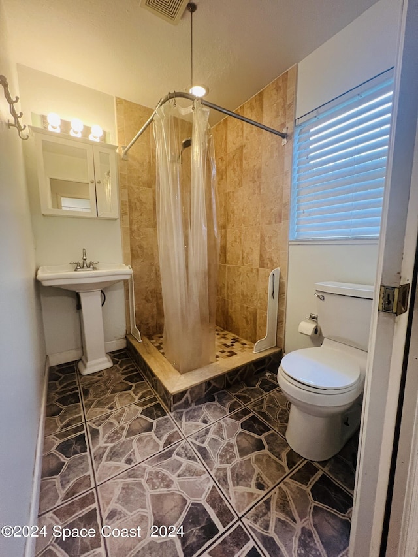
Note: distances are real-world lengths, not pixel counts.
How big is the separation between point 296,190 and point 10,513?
87.7 inches

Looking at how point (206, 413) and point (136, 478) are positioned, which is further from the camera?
point (206, 413)

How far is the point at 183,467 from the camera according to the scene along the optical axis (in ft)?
3.70

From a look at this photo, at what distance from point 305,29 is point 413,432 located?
7.23 feet

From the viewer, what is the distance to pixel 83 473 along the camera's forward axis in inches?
43.4

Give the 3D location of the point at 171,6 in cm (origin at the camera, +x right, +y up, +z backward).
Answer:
(-22, 158, -128)

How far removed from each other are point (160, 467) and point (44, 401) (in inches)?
38.8

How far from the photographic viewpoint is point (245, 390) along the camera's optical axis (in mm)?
1738

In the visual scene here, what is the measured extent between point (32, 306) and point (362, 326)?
2076mm

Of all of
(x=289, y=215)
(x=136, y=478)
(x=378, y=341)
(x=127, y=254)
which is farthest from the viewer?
(x=127, y=254)

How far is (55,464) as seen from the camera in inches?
45.1

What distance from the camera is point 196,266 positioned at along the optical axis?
1545mm

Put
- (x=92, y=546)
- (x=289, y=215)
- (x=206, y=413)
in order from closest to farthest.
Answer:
1. (x=92, y=546)
2. (x=206, y=413)
3. (x=289, y=215)

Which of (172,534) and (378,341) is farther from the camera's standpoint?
(172,534)

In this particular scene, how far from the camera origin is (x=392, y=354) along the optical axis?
1.75 feet

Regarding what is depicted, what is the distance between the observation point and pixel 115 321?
2340 mm

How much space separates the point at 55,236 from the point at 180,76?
174 cm

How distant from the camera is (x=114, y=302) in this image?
233 centimetres

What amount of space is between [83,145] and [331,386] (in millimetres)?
2616

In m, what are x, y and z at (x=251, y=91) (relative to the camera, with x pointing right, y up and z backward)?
(0.39, 1.71, -2.02)

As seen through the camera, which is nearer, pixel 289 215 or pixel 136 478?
pixel 136 478

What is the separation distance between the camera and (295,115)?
5.72 ft

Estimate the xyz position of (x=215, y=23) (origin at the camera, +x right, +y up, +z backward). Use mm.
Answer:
(44, 1628, -1408)
